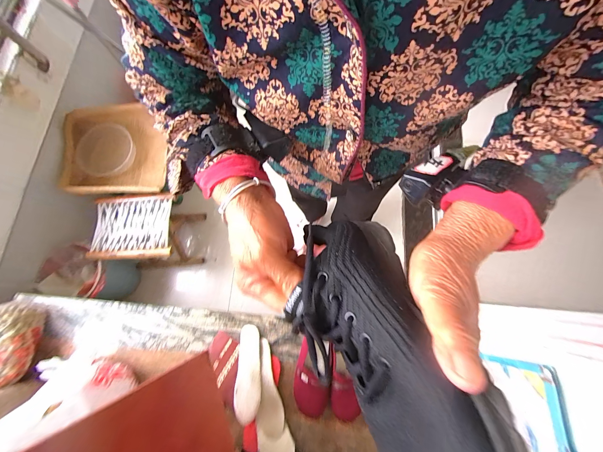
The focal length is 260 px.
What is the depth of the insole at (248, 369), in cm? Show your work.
Edges: (247, 324), (246, 425)
Physical size ≈ 26.5 cm
Size in pixels = sqrt((247 - 246)^2 + (425 - 324)^2) = 101 px
Depth = focal length * physical size / size in pixels = 260 * 26.5 / 101 = 68.2 cm
